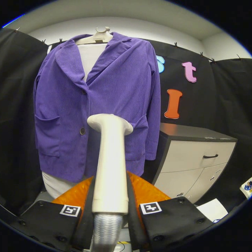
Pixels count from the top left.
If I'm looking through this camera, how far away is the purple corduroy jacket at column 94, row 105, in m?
0.304

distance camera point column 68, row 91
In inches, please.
11.7

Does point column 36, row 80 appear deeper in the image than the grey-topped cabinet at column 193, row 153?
no

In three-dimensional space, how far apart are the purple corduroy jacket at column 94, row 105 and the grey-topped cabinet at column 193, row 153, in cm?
41.8

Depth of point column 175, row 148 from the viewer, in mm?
373

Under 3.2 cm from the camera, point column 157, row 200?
no

